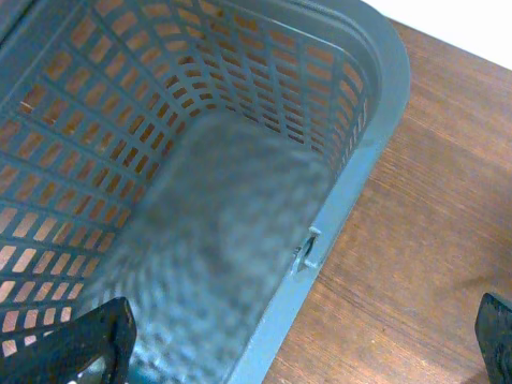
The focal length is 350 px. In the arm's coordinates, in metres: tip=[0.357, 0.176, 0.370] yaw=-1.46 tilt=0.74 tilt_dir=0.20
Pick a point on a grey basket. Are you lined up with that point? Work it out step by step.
Grey basket: pixel (236, 89)
Spot straight below the gripper: (330, 296)
Offset right in the picture ~ -0.111 m
Offset up in the picture ~ 0.242 m
Picture right, in the arm's axes = (cos(yaw), sin(yaw)) = (cos(-1.46), sin(-1.46)) = (0.111, -0.994)
Picture up, in the arm's axes = (-sin(yaw), cos(yaw)) = (0.994, 0.111)
Move = offset right * picture right + offset up * picture up = -0.111 * (0.111, -0.994) + 0.242 * (0.994, 0.111) = (0.228, 0.137) m
Target = tip + move = (0.357, 0.176) + (0.228, 0.137) = (0.585, 0.313) m
Length of the move = sqrt(0.228**2 + 0.137**2) = 0.266 m
Lined up (within 0.02 m)? 0.266 >= 0.02, so no
